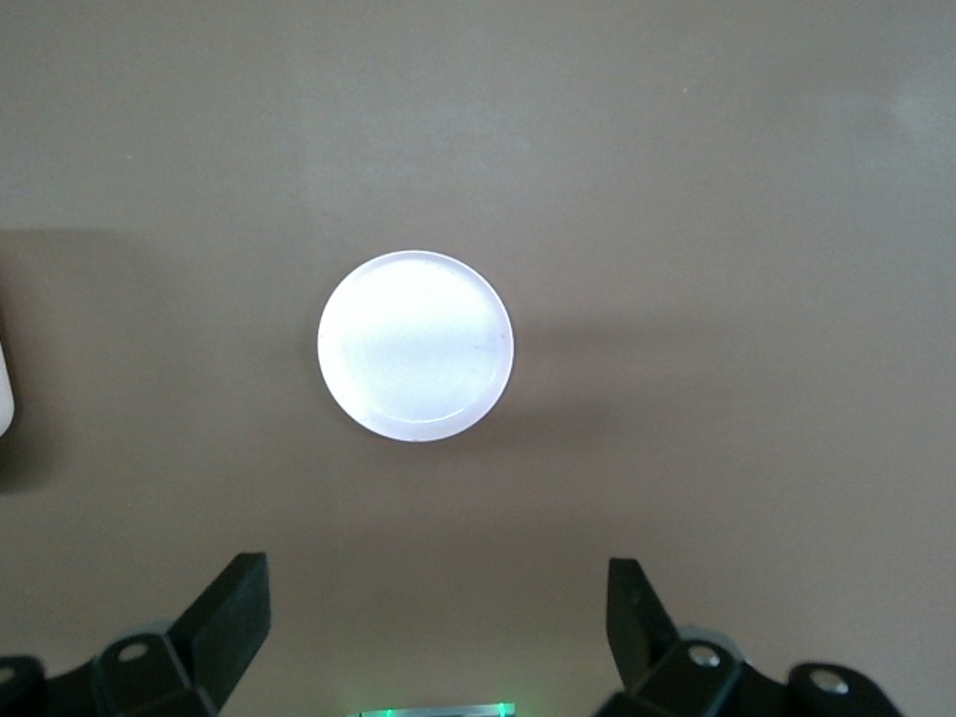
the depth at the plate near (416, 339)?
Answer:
Roughly 56.2 centimeters
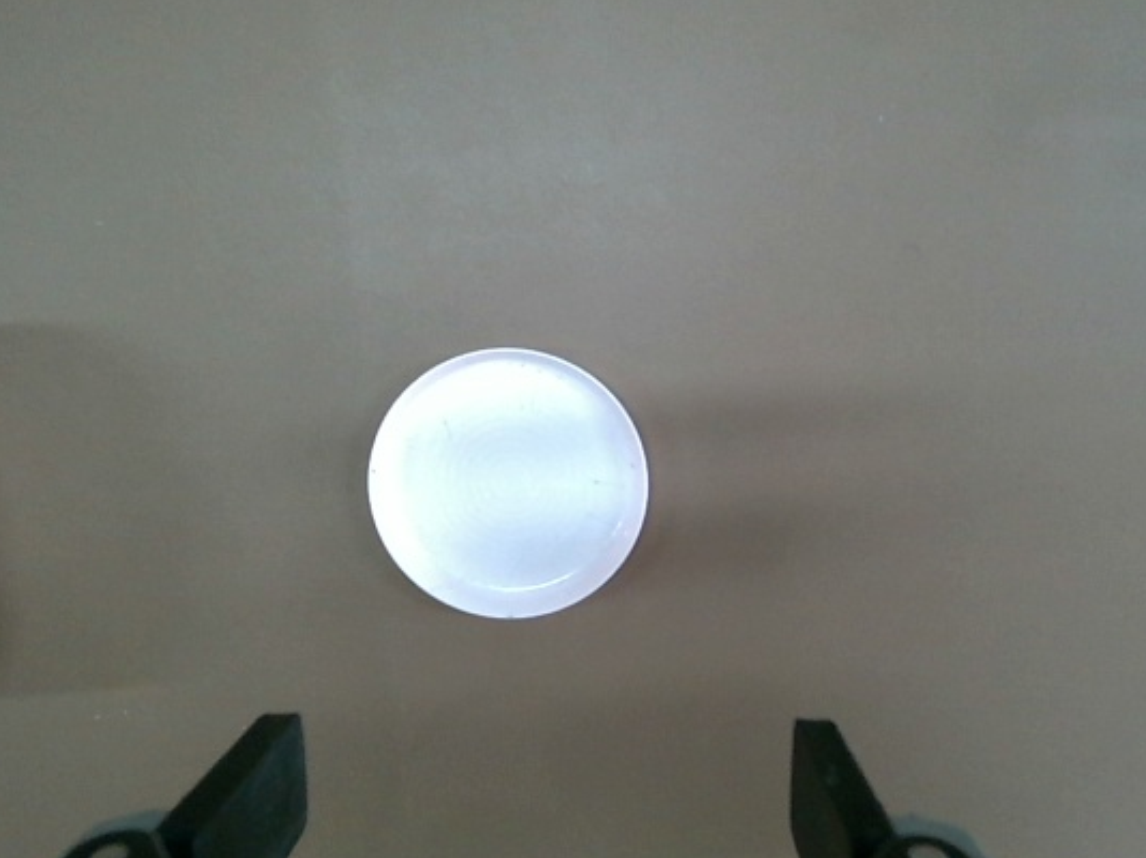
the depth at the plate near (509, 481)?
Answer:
Roughly 56.7 centimeters
